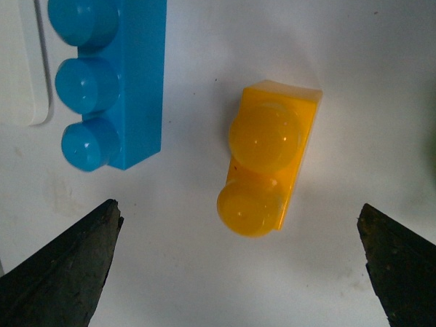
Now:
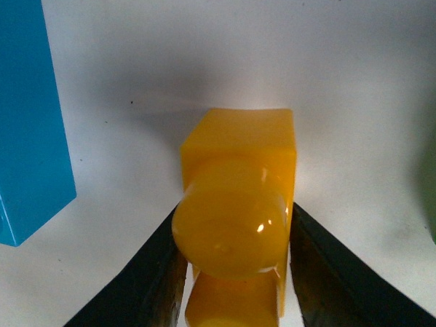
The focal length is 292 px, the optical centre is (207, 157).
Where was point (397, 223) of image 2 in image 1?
[413, 191]
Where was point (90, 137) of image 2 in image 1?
[180, 104]
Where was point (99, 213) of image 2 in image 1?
[174, 166]
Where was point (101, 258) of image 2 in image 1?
[169, 205]
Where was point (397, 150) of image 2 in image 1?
[415, 128]
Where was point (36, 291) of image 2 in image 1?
hidden
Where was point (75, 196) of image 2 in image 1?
[160, 149]
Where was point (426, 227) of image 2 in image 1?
out of view
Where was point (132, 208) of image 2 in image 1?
[201, 163]
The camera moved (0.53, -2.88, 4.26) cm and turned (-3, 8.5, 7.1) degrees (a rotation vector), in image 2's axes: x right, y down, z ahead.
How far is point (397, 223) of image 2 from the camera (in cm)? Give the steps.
Match in image 1: (413, 191)
Lens distortion: small
Corrected for the turn = (413, 191) rotated by (3, -8.5, -7.1) degrees = (355, 152)
Parallax in y = 152 - 223 = -71 px
Pixels from centre = 152 - 157 = -5 px
Depth = (focal length · move down - pixels from centre · move ahead) / parallax = (292 · (-2.88) - (-5) · 4.26) / (-71) = (-840.96 - (-21.3)) / (-71) = -819.66 / (-71) = 11.5 cm
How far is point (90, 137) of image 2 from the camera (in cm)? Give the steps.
Match in image 1: (180, 104)
Lens distortion: small
Corrected for the turn = (180, 104) rotated by (3, -8.5, -7.1) degrees = (127, 93)
Parallax in y = 93 - 137 = -44 px
Pixels from centre = 93 - 157 = -64 px
Depth = (focal length · move down - pixels from centre · move ahead) / parallax = (292 · (-2.88) - (-64) · 4.26) / (-44) = (-840.96 - (-272.64)) / (-44) = -568.32 / (-44) = 12.9 cm
